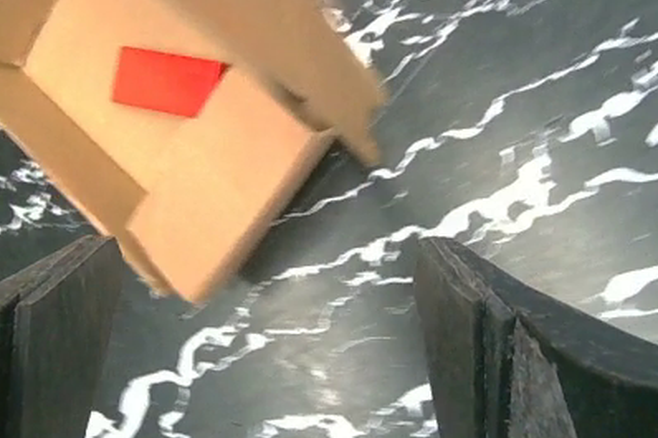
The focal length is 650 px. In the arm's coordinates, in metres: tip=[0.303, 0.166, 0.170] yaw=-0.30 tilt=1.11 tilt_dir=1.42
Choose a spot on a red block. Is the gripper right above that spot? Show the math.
Red block: pixel (156, 81)
Where the gripper would land: (370, 277)
Gap right in the picture ≈ -0.094 m
Gap up in the picture ≈ 0.090 m
Picture right, in the arm's axes = (cos(yaw), sin(yaw)) = (cos(-0.30), sin(-0.30)) = (0.955, -0.296)
Picture up, in the arm's axes = (-sin(yaw), cos(yaw)) = (0.296, 0.955)
Move = gap right × picture right + gap up × picture up = -0.094 × (0.955, -0.296) + 0.090 × (0.296, 0.955) = (-0.063, 0.114) m
Goal = tip + move = (0.303, 0.166) + (-0.063, 0.114) = (0.240, 0.280) m
Distance to move = √((-0.063)² + 0.114²) = 0.130 m
Lined up (within 0.02 m)? 0.130 ≥ 0.02, so no
